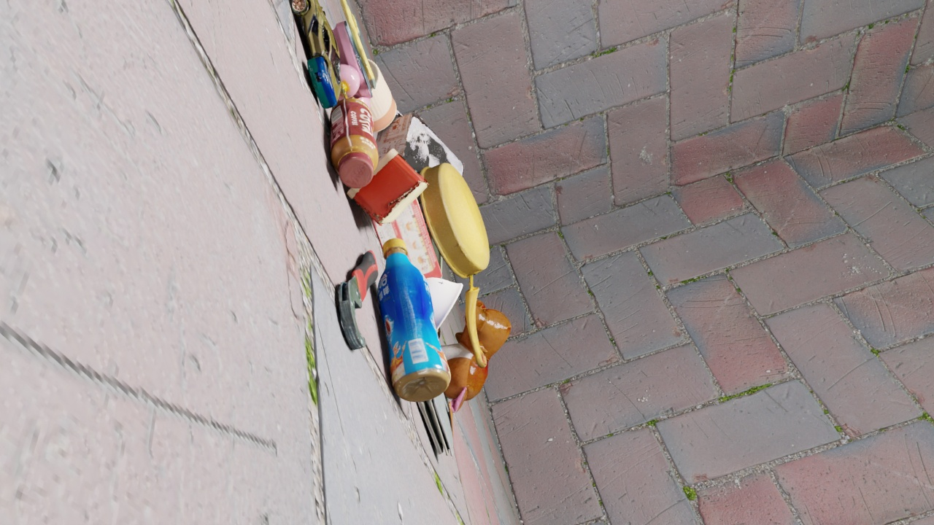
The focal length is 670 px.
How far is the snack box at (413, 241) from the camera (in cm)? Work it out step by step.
Opposite edges: (413, 201), (441, 277)
Real span: about 12.7 cm
Span in pixels = sqrt((441 - 413)^2 + (277 - 201)^2) = 81 px
Depth = focal length * real span / span in pixels = 670 * 12.7 / 81 = 105.0 cm
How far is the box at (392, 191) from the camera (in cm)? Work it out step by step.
Opposite edges: (411, 166), (365, 212)
Real span: about 8.9 cm
Span in pixels = sqrt((411 - 365)^2 + (212 - 166)^2) = 65 px
Depth = focal length * real span / span in pixels = 670 * 8.9 / 65 = 91.7 cm
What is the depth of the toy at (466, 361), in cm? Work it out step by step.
Opposite edges: (502, 312), (451, 410)
Real span: about 20.7 cm
Span in pixels = sqrt((502 - 451)^2 + (410 - 312)^2) = 110 px
Depth = focal length * real span / span in pixels = 670 * 20.7 / 110 = 126.1 cm
